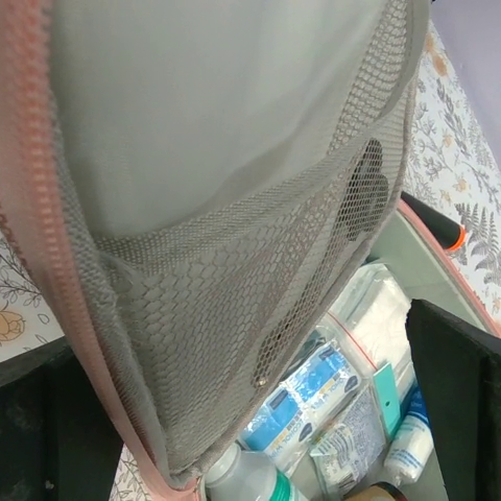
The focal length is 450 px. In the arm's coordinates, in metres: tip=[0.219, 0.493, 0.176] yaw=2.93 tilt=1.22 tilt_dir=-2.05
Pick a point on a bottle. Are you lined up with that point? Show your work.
Bottle: pixel (243, 479)
Spot straight below the gripper: (122, 341)
Offset right in the image ≈ 0.060 m
Offset up in the image ≈ -0.079 m
Image right, in the arm's axes = (cos(yaw), sin(yaw)) = (cos(2.93), sin(2.93)) = (-0.978, 0.210)
Image up, in the arm's axes = (-sin(yaw), cos(yaw)) = (-0.210, -0.978)
Move = offset right * image right + offset up * image up = 0.060 * (-0.978, 0.210) + (-0.079) * (-0.210, -0.978) = (-0.042, 0.090) m
Goal = tip + move = (0.219, 0.493) + (-0.042, 0.090) = (0.177, 0.583) m
Length of the move = sqrt((-0.042)^2 + 0.090^2) = 0.099 m
Lined up (within 0.02 m)? 0.099 >= 0.02, so no
